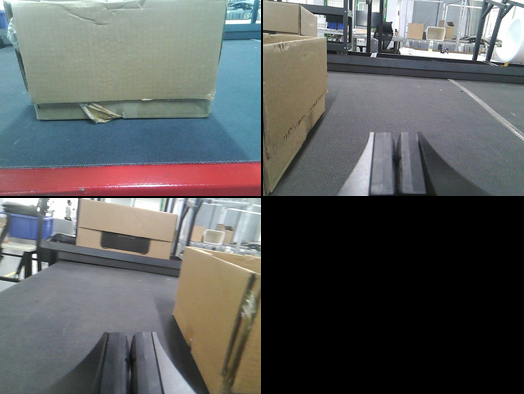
Q: Judging from the image, how far is the blue plastic bin seen at x=28, y=226 from pixel x=224, y=316? Use centimetres. Return JSON.
A: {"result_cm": 152.5}
Q: I need to know which is nearer the camera, the blue plastic bin seen at x=28, y=226 or pixel x=137, y=353. Return JSON.
A: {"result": "pixel x=137, y=353"}
Q: Find the depth of pixel x=224, y=316. Use centimetres. Return JSON.
A: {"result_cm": 28.2}
Q: Am I right that pixel x=244, y=277 is closer to the camera than pixel x=66, y=246, or not? Return JSON.
A: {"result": true}
